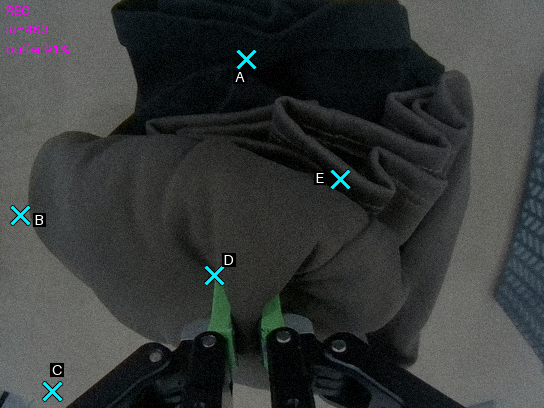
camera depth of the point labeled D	0.13 m
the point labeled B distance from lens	0.28 m
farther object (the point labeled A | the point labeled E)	The point labeled A
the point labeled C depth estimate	0.36 m
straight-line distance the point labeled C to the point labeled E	0.49 m
